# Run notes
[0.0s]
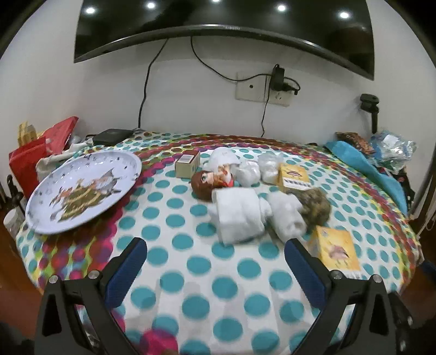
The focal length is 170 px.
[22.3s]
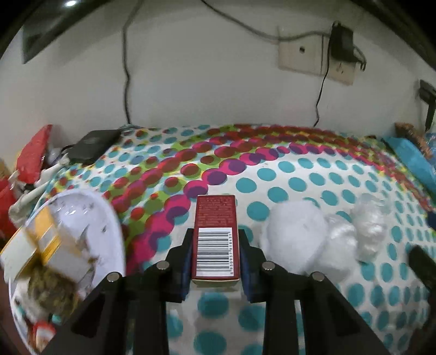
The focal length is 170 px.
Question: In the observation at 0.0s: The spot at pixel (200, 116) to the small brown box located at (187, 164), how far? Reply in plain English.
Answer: They're about 27.3 centimeters apart.

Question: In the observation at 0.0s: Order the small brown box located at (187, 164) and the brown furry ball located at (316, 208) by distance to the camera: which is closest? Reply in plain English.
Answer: The brown furry ball is closer.

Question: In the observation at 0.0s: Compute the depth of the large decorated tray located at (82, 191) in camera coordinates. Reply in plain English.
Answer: I'd say 24.0 centimeters.

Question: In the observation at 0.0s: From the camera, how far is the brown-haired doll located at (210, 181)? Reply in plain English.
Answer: 22.2 centimeters from the camera.

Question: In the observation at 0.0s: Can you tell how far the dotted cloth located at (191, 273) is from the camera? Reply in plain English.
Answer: Maybe 14.8 centimeters.

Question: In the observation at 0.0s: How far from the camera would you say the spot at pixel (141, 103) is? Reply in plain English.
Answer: Roughly 45.2 centimeters.

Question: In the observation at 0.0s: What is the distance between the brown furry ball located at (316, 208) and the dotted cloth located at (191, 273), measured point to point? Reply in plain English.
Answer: Around 16.0 centimeters.

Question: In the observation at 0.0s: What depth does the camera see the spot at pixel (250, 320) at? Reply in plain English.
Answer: About 10.9 centimeters from the camera.

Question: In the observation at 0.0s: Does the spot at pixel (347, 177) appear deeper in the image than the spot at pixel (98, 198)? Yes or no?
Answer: yes

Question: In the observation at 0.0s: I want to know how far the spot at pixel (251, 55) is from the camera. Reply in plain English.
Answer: 36.3 centimeters, roughly.

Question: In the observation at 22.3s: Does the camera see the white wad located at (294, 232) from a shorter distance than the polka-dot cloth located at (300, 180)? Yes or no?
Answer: yes

